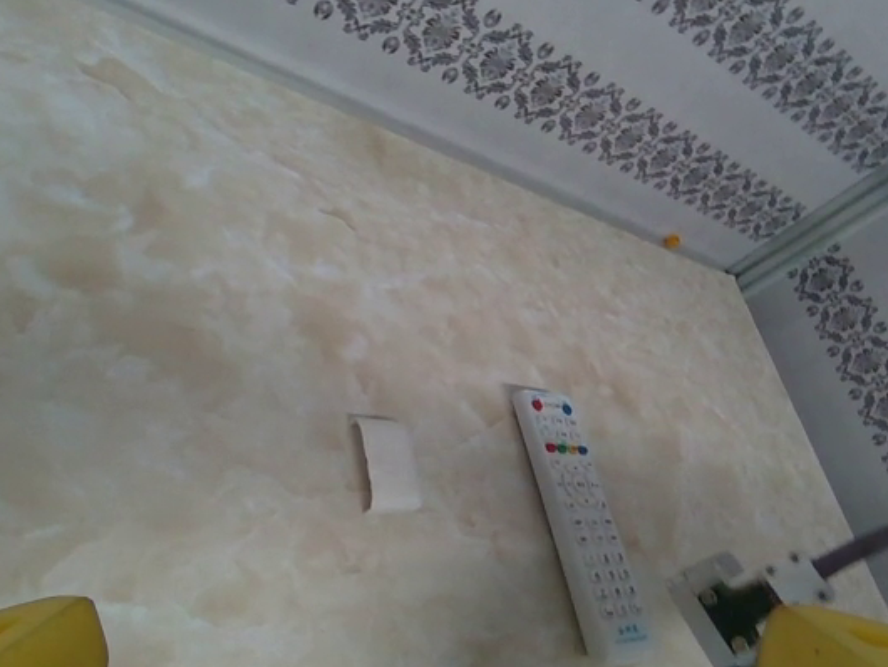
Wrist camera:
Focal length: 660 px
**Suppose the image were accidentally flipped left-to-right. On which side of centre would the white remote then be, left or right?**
left

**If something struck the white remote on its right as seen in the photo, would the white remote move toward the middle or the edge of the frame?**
the middle

